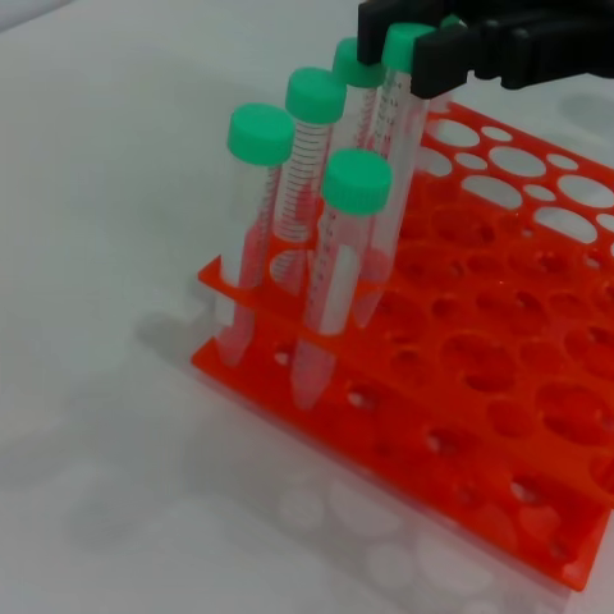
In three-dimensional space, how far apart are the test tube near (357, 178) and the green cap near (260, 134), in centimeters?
3.3 centimeters
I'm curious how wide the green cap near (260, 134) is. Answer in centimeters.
2.0 centimeters
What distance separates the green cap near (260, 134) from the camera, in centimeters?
23.7 centimeters
